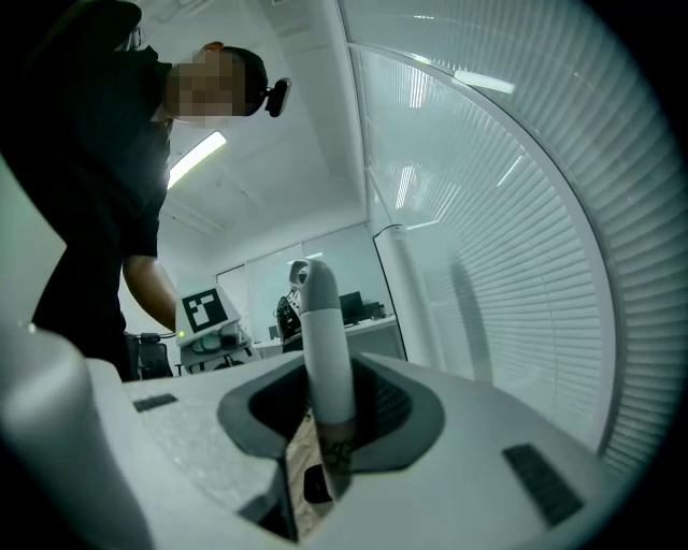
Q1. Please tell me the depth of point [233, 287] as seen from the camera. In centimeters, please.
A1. approximately 296.4 centimeters

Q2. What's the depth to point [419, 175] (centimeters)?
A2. approximately 65.9 centimeters

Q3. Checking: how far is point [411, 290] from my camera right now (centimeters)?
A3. approximately 57.9 centimeters

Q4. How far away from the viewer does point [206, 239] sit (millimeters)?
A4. approximately 3233 millimeters

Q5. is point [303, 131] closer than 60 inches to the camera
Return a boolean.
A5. false

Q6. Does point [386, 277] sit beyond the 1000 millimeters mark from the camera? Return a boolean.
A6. false

